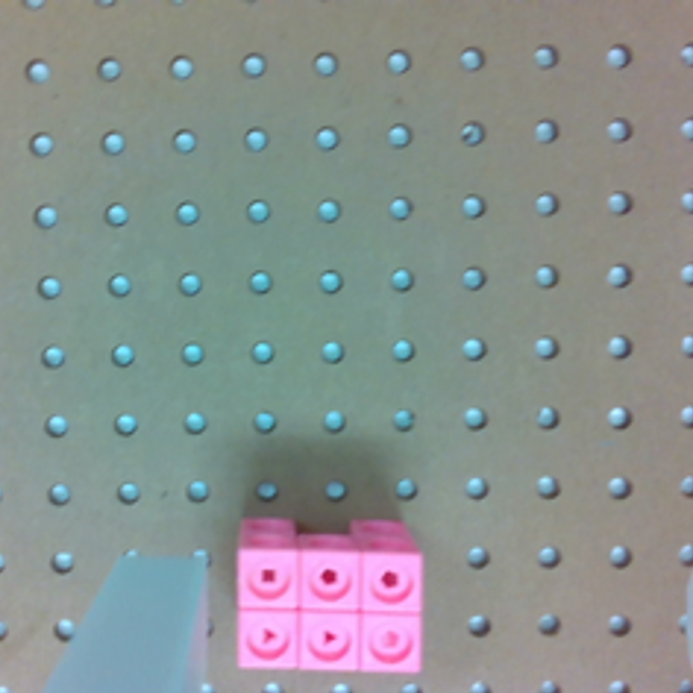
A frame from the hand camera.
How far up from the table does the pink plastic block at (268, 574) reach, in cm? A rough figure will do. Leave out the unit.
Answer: 4
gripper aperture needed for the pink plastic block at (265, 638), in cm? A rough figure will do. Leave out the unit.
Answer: 2
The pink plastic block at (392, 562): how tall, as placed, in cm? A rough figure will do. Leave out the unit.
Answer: 4
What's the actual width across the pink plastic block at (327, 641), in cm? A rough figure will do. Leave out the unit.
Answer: 2
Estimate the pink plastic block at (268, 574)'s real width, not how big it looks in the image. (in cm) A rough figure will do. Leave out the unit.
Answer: 2
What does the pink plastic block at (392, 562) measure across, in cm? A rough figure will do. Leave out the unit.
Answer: 2
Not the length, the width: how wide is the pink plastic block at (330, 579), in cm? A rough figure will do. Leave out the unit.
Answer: 2
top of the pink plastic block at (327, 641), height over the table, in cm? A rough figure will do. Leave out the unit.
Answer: 4
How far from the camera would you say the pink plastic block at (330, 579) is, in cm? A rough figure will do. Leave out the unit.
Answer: 29
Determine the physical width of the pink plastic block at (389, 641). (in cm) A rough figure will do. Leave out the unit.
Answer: 2
